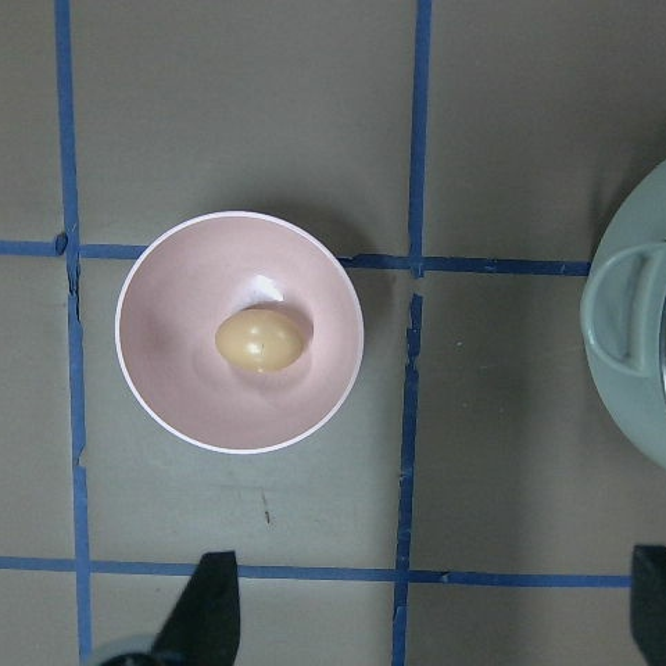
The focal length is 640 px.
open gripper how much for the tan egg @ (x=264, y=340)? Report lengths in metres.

0.041 metres

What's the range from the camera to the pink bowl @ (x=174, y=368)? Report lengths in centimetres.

43.1 centimetres

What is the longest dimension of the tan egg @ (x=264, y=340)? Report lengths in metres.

0.058 metres

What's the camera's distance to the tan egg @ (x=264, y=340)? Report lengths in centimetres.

41.6 centimetres

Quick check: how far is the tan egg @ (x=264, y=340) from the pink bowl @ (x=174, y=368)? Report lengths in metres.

0.067 metres

